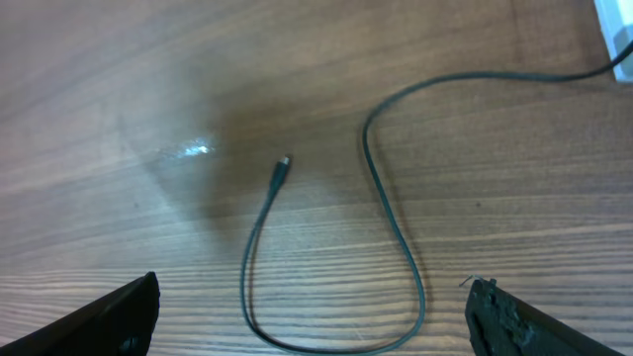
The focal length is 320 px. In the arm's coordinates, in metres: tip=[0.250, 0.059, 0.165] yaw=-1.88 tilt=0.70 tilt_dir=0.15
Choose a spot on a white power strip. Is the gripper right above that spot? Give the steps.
White power strip: pixel (609, 21)
Where the gripper would land: (392, 259)
Gap right in the picture ~ 0.156 m
Gap up in the picture ~ 0.166 m
Picture right, in the arm's axes = (cos(yaw), sin(yaw)) = (cos(-1.88), sin(-1.88)) = (-0.304, -0.953)
Picture up, in the arm's axes = (-sin(yaw), cos(yaw)) = (0.953, -0.304)
Move = gap right * picture right + gap up * picture up = 0.156 * (-0.304, -0.953) + 0.166 * (0.953, -0.304) = (0.111, -0.199) m
Target = tip + move = (0.250, 0.059) + (0.111, -0.199) = (0.361, -0.140) m
Length of the move = sqrt(0.111**2 + (-0.199)**2) = 0.228 m
Lined up (within 0.02 m)? 0.228 >= 0.02, so no
